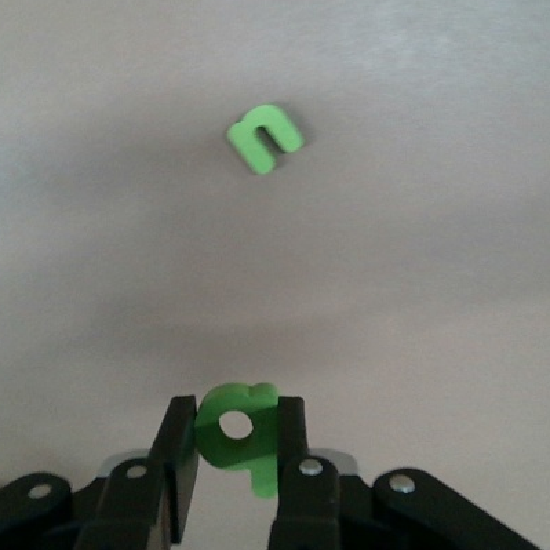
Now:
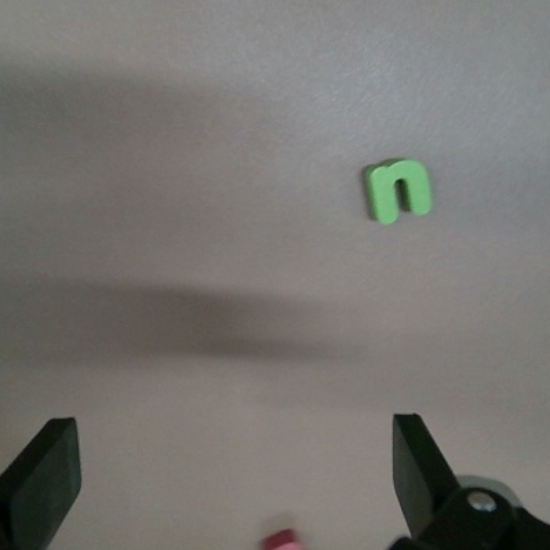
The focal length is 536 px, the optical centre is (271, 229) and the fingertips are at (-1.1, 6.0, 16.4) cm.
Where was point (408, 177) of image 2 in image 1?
[263, 122]
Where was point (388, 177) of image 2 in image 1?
[246, 129]
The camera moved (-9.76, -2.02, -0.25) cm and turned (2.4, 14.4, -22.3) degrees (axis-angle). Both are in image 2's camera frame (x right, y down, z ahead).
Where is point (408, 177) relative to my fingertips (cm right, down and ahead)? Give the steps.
Same point in image 1: (263, 122)
Lens distortion: small
Without the rotation = (263, 122) rotated by (-2.4, -14.4, 22.3) degrees = (167, 121)
Disparity in x = 167 - 408 = -241 px
Pixels from centre = 167 - 271 = -104 px
Depth = (focal length × move right - pixels from centre × move ahead) / disparity = (536 × (-9.76) - (-104) × (-0.25)) / (-241) = (-5231.36 - 26) / (-241) = -5257.36 / (-241) = 21.8 cm
Right of the camera = (x - centre x) × depth / focal length = (408 - 271) × 21.8 / 536 = 5.6 cm
Down from the camera = (y - centre y) × depth / focal length = (177 - 229) × 21.8 / 536 = -2.1 cm
From the fingertips = (right, down, depth) - fingertips = (5.6, -2.1, 21.8) - (-1.1, 6.0, 16.4) = (6.7, -8.1, 5.4) cm
Between the fingers? no
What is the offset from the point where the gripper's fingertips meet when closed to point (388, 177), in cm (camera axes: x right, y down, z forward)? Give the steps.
Same point in image 1: (246, 129)
Lens distortion: small
Without the rotation = (246, 129) rotated by (-2.4, -14.4, 22.3) degrees = (148, 120)
Disparity in x = 148 - 388 = -240 px
Pixels from centre = 148 - 271 = -123 px
Depth = (focal length × move right - pixels from centre × move ahead) / disparity = (536 × (-9.76) - (-123) × (-0.25)) / (-240) = (-5231.36 - 30.75) / (-240) = -5262.11 / (-240) = 21.9 cm
Right of the camera = (x - centre x) × depth / focal length = (388 - 271) × 21.9 / 536 = 4.8 cm
Down from the camera = (y - centre y) × depth / focal length = (177 - 229) × 21.9 / 536 = -2.1 cm
From the fingertips = (right, down, depth) - fingertips = (4.8, -2.1, 21.9) - (-1.1, 6.0, 16.4) = (5.9, -8.1, 5.5) cm
Between the fingers? no
